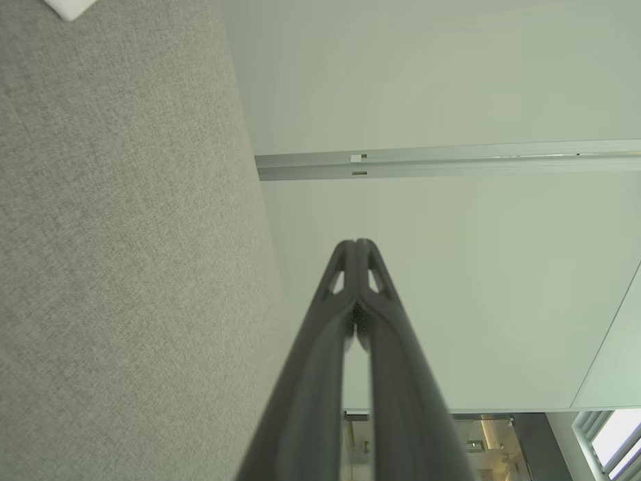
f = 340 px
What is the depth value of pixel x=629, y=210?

738mm

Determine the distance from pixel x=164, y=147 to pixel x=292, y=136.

533mm

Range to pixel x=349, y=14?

591mm

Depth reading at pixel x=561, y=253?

841mm

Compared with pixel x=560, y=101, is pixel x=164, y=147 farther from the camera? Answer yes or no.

no

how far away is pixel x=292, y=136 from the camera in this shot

740mm

